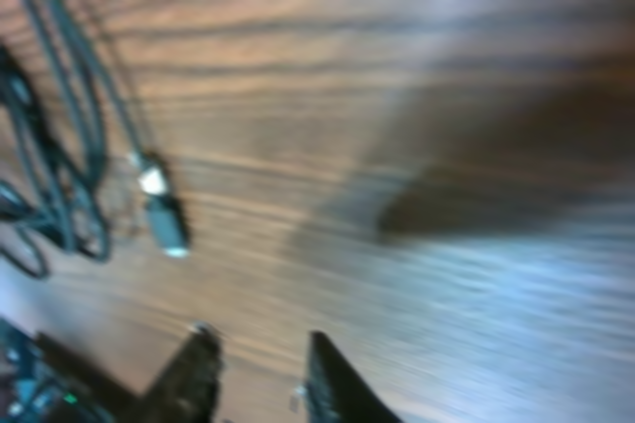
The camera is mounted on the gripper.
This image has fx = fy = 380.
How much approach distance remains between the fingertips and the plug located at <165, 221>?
Approximately 5.7 cm
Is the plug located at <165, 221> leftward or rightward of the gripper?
Left
